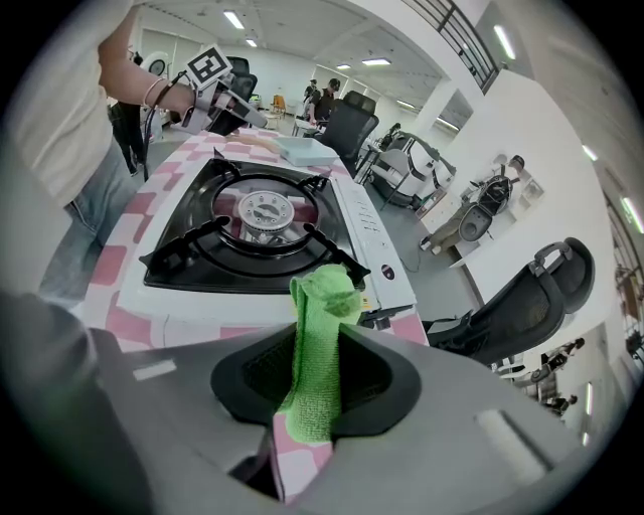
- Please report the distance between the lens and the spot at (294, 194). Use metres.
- 0.205 metres.
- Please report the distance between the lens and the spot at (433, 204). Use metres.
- 2.191 metres.
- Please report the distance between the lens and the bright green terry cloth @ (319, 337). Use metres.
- 0.070 metres.
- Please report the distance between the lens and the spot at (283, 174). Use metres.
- 0.229 metres.
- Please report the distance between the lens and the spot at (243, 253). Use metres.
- 0.133 metres.
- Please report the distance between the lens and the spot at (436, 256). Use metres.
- 1.932 metres.
